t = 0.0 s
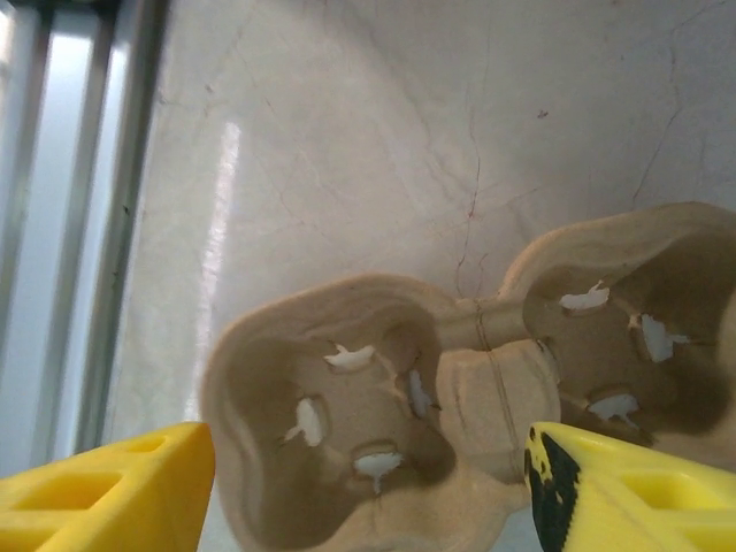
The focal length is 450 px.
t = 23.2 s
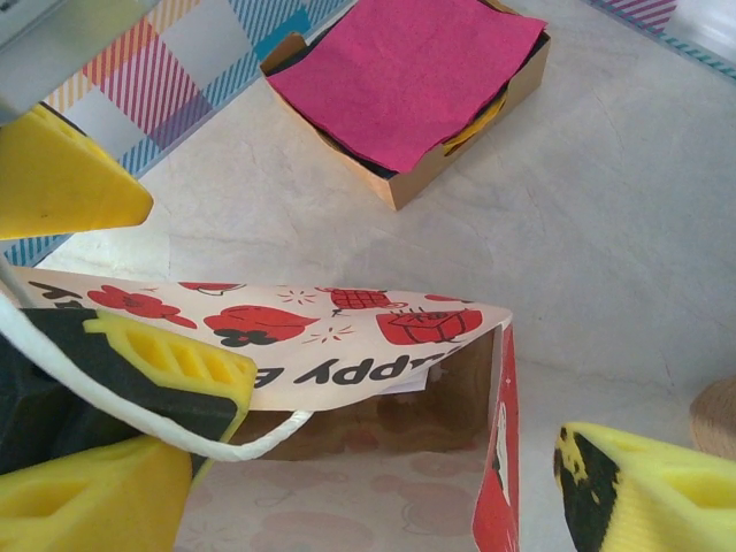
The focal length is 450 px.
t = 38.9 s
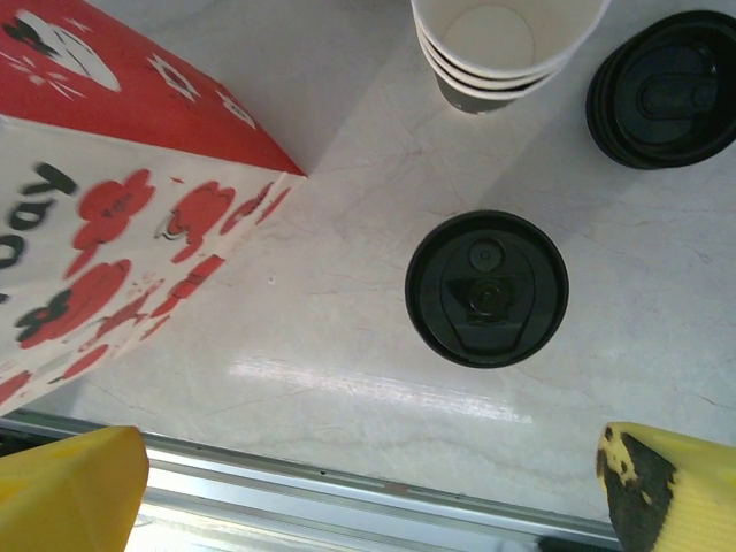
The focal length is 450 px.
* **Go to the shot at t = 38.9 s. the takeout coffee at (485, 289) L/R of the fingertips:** right
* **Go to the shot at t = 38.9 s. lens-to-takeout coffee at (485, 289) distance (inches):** 9.4
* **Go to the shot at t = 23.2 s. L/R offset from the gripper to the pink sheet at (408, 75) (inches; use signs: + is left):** -1.6
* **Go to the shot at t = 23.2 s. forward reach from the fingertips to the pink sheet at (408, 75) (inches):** 16.3
